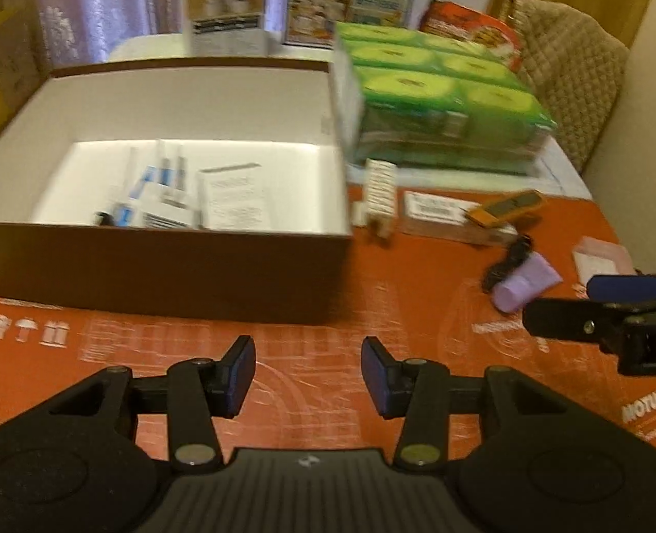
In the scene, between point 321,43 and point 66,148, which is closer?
point 66,148

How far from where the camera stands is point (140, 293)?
10.79 inches

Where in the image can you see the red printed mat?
[300,336]

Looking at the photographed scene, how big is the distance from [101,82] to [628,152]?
119.0cm

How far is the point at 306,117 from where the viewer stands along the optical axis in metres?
0.428

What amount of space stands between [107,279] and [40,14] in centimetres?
171.2

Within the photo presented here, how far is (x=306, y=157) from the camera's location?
44.6cm

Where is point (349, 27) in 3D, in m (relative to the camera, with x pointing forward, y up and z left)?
(0.496, 0.357, -0.036)

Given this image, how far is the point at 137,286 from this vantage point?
26.7 centimetres

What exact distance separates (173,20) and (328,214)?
1.406m

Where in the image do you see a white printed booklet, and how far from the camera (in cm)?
(238,199), 34.9 cm

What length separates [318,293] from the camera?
28.3 cm

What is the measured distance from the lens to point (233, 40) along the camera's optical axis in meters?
0.533

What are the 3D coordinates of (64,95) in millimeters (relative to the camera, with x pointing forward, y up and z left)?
(356, 209, 322)

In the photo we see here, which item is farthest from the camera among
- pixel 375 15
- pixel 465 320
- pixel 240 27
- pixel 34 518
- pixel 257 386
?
pixel 375 15

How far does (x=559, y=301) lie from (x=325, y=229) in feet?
0.777

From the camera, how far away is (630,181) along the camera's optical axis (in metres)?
0.801

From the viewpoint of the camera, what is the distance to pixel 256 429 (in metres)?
0.268

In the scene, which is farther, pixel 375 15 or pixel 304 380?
pixel 375 15
